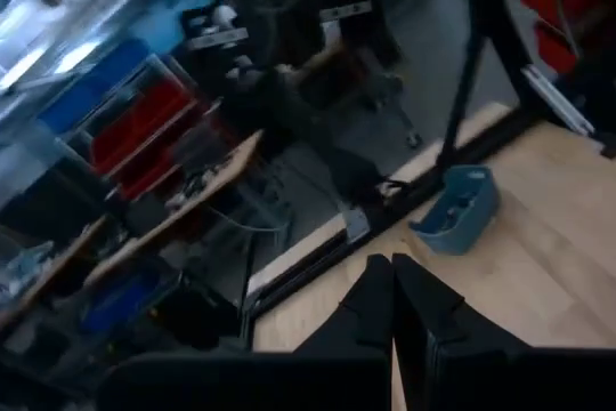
[INFO] camera range to the blue tray @ column 472, row 200: 22.8 inches
[INFO] the blue tray @ column 472, row 200 real-world length: 6.2 inches
